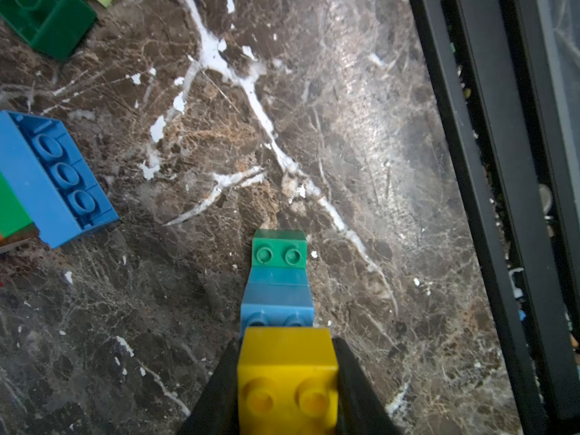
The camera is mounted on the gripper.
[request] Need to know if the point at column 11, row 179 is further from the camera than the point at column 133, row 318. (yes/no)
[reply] No
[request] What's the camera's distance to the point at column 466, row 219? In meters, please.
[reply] 0.161 m
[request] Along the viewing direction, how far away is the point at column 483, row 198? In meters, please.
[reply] 0.158 m
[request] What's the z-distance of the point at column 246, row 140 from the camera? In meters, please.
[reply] 0.146 m
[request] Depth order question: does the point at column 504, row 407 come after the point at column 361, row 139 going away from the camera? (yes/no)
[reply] Yes
